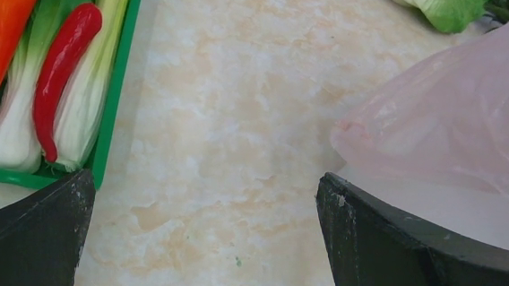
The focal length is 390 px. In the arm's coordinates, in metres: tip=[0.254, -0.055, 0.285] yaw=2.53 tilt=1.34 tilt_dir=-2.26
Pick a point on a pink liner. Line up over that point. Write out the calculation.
Pink liner: at (478, 114)
Going straight down, the gripper lands at: (122, 267)
Offset right in the picture ≈ 0.206 m
Offset up in the picture ≈ 0.077 m
Picture right, in the arm's axes = (cos(yaw), sin(yaw)) = (cos(2.53), sin(2.53)) = (-0.819, 0.574)
Picture up, in the arm's axes = (-sin(yaw), cos(yaw)) = (-0.574, -0.819)
Move = offset right × picture right + offset up × picture up = 0.206 × (-0.819, 0.574) + 0.077 × (-0.574, -0.819) = (-0.213, 0.055) m
Goal = tip + move = (0.254, -0.055) + (-0.213, 0.055) = (0.041, 0.000) m
Distance to move = √((-0.213)² + 0.055²) = 0.220 m
Lined up already (within 0.02 m)? 0.220 ≥ 0.02, so no
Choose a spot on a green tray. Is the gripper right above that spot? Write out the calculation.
Green tray: at (114, 96)
Going straight down, the gripper lands at: (122, 267)
Offset right in the picture ≈ -0.029 m
Offset up in the picture ≈ 0.156 m
Picture right, in the arm's axes = (cos(yaw), sin(yaw)) = (cos(2.53), sin(2.53)) = (-0.819, 0.574)
Picture up, in the arm's axes = (-sin(yaw), cos(yaw)) = (-0.574, -0.819)
Move = offset right × picture right + offset up × picture up = -0.029 × (-0.819, 0.574) + 0.156 × (-0.574, -0.819) = (-0.066, -0.144) m
Goal = tip + move = (0.254, -0.055) + (-0.066, -0.144) = (0.188, -0.199) m
Distance to move = √((-0.066)² + (-0.144)²) = 0.158 m
Lined up (within 0.02 m)? 0.158 ≥ 0.02, so no
